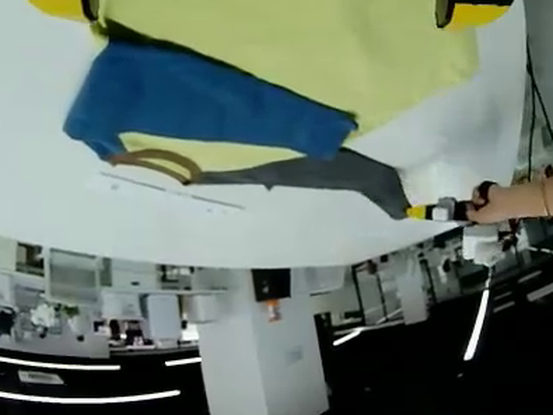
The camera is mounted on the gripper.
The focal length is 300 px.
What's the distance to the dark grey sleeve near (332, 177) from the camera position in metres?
0.52

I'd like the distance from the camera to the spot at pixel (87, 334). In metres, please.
5.34

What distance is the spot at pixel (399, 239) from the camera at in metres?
1.46

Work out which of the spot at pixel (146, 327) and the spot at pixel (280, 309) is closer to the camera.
spot at pixel (146, 327)

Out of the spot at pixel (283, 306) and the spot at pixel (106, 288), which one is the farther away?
spot at pixel (283, 306)

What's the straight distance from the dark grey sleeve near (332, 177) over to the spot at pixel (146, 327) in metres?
2.41

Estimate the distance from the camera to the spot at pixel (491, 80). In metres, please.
0.31

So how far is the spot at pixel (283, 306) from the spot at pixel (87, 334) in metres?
5.16

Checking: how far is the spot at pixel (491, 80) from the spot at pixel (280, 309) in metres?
3.18

